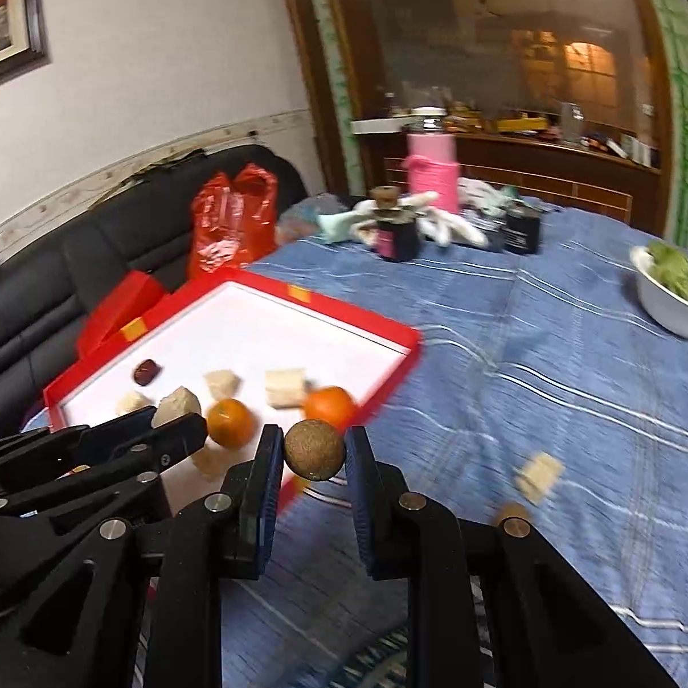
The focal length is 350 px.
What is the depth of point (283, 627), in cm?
13.5
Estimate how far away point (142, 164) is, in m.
1.174
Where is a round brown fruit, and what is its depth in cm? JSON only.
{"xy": [312, 445], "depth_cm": 11.2}
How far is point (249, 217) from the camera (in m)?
0.874
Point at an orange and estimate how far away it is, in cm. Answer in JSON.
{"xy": [230, 422], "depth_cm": 22.3}
